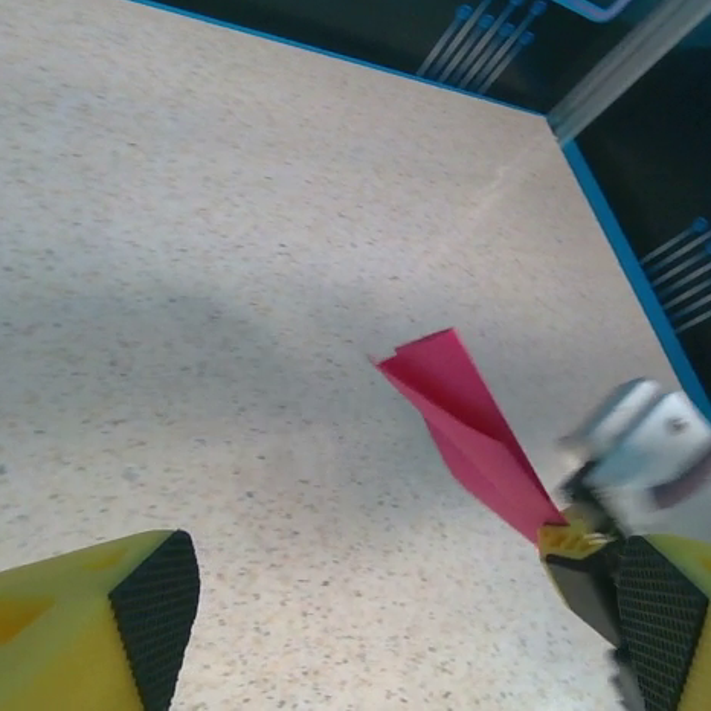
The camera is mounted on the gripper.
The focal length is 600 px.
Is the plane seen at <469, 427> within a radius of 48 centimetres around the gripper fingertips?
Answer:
Yes.
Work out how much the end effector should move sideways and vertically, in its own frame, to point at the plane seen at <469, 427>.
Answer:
Right 3.1 centimetres; down 10.4 centimetres.
